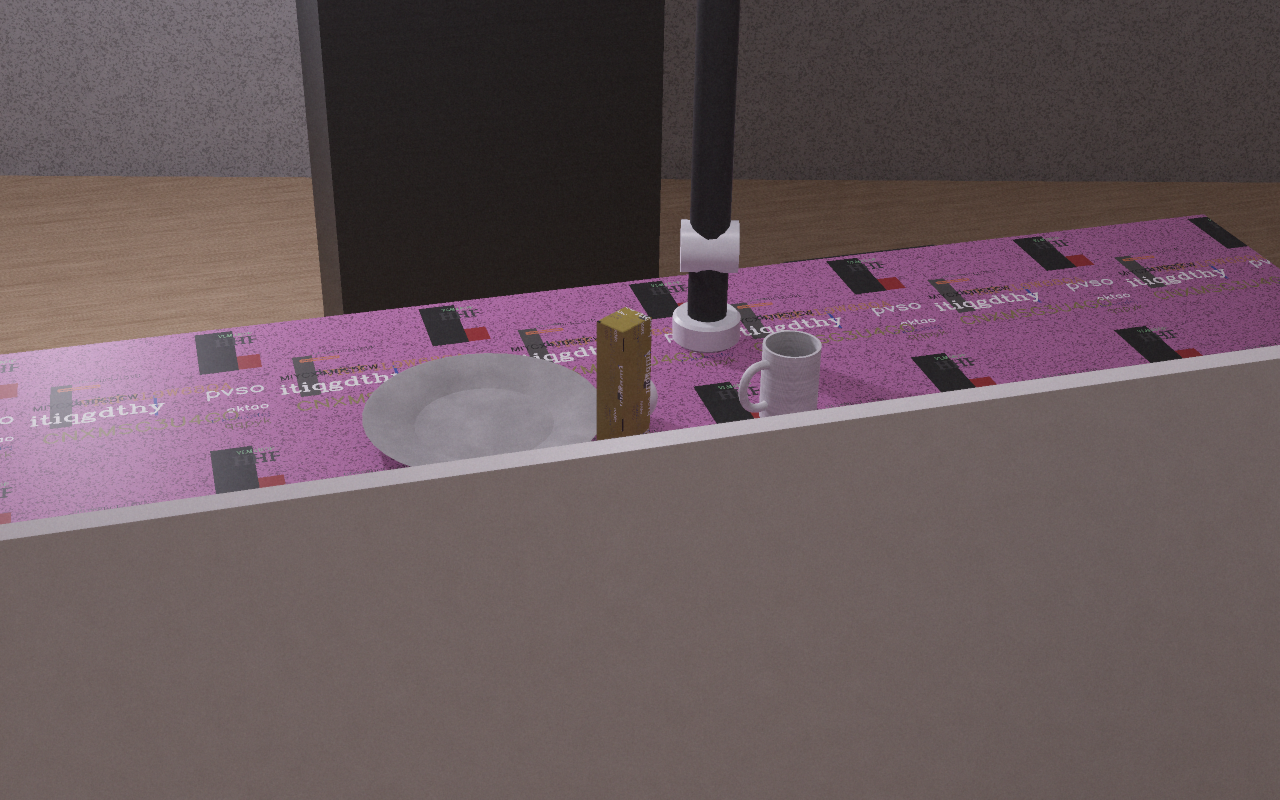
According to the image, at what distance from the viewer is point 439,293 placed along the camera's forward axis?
324.6 centimetres

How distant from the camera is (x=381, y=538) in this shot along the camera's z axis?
1.227 m

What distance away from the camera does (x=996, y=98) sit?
469.0 cm

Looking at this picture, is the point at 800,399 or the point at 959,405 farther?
the point at 800,399

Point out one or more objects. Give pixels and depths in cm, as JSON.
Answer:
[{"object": "mug", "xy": [785, 374], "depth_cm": 185.6}, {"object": "box", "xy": [623, 374], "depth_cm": 172.1}]

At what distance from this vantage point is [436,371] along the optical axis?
1962 mm

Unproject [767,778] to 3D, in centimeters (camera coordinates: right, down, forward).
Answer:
(11.0, 32.7, 146.2)

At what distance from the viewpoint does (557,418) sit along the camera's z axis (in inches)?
74.54

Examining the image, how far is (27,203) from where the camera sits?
4587 millimetres

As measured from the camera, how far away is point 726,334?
79.96 inches

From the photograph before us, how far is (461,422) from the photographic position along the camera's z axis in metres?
1.886

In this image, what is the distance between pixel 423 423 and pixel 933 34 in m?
3.077

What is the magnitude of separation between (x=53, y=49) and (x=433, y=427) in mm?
3170

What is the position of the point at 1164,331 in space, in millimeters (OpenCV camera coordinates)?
(653, -85, 2105)

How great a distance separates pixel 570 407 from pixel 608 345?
8.01 inches

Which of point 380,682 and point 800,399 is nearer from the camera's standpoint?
point 380,682

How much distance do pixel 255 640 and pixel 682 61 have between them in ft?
11.733

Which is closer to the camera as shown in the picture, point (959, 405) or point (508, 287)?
point (959, 405)
